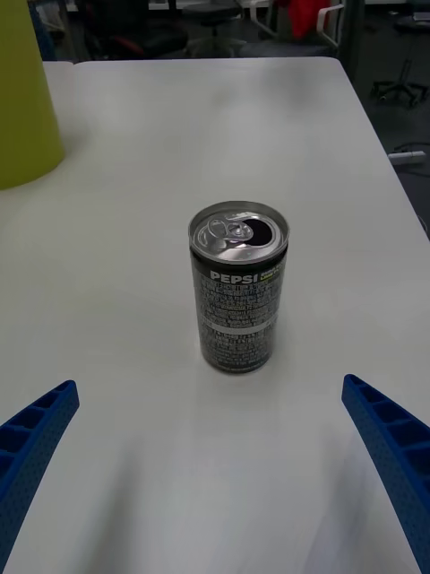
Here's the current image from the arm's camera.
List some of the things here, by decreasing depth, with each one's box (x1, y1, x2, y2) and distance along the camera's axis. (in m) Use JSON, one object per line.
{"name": "black office chair", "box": [182, 0, 245, 57], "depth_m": 3.284}
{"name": "black office chair", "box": [371, 15, 430, 108], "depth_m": 2.784}
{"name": "black office chair", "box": [76, 0, 188, 59], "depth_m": 2.206}
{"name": "red cloth", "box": [277, 0, 331, 39], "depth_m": 2.184}
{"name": "black office chair", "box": [239, 0, 365, 82], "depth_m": 2.164}
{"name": "yellow-green cylinder", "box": [0, 0, 64, 189], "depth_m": 0.422}

